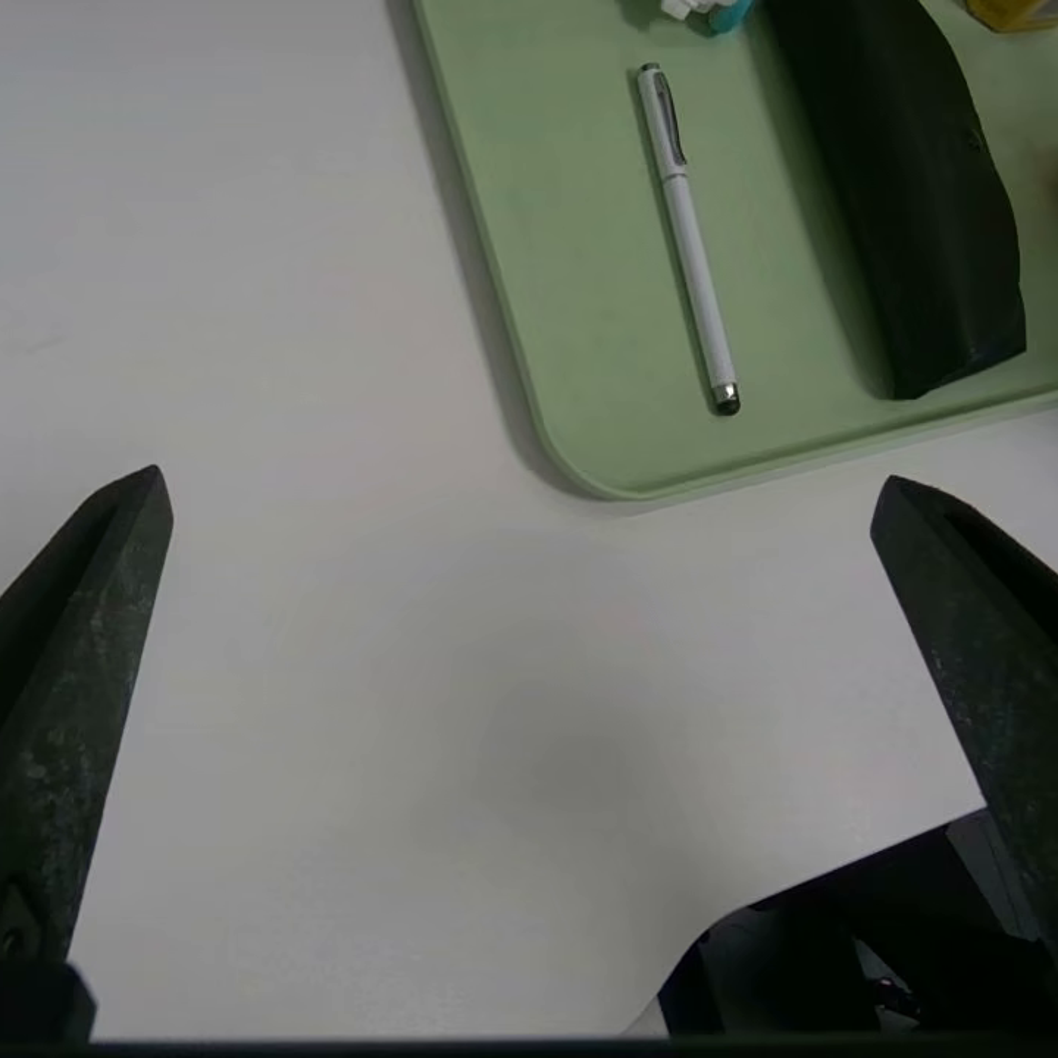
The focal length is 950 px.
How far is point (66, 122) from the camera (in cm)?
30.5
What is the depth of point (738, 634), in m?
0.34
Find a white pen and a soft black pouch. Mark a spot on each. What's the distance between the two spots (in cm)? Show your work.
White pen: at (656, 93), depth ≈ 35.9 cm
Soft black pouch: at (864, 49), depth ≈ 35.2 cm
Difference in the image plane ≈ 7.8 cm
Depth difference = 35.9 - 35.2 = 0.7 cm
Straight-line distance = sqrt(difference in the image plane^2 + depth difference^2) = sqrt(7.8^2 + 0.7^2) = 7.8 cm
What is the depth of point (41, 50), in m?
0.31
